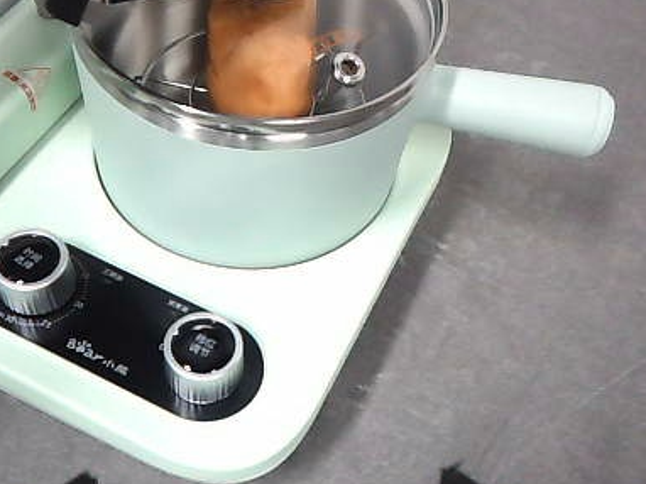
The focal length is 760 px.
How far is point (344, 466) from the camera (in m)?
0.366
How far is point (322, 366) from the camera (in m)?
0.331
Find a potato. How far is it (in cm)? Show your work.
Location: (262, 53)
Edges: (208, 53), (313, 53)
Span in pixels = 313 - 208 = 105 px
Real span ~ 4.6 cm
Distance = focal length * real span / span in pixels = 760 * 4.6 / 105 = 33.3 cm
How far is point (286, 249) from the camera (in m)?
0.347
